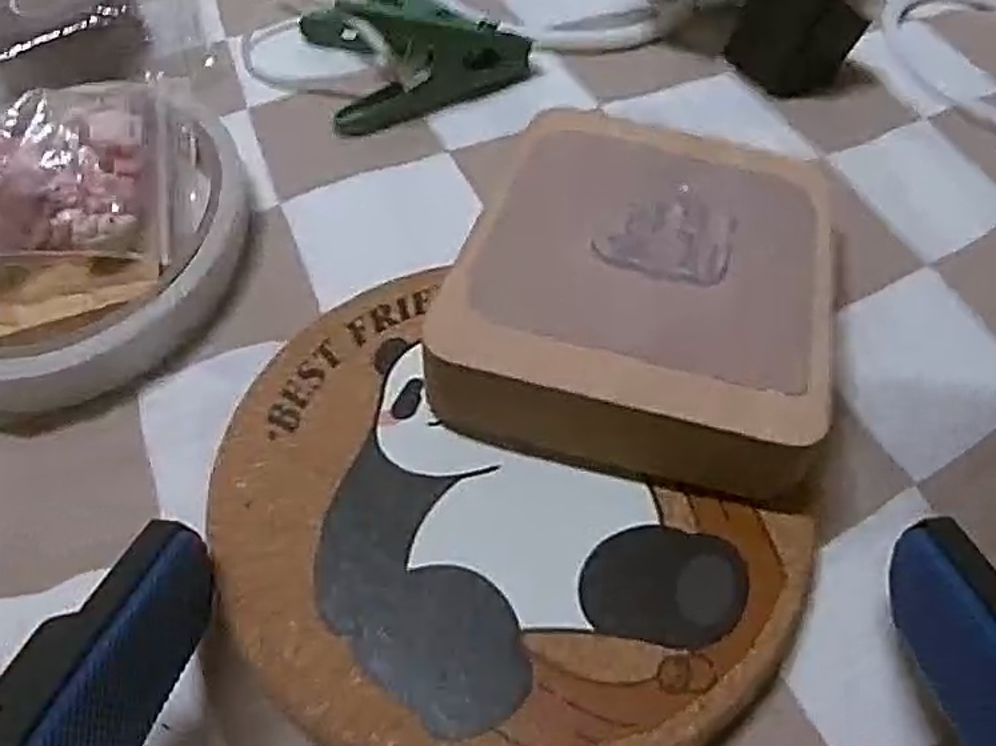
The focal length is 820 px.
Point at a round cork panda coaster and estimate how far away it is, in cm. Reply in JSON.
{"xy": [515, 554], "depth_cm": 11.5}
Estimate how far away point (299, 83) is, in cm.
19.8
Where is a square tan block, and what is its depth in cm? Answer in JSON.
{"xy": [648, 288], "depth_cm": 13.0}
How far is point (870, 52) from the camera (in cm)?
21.6
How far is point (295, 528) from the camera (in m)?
0.115
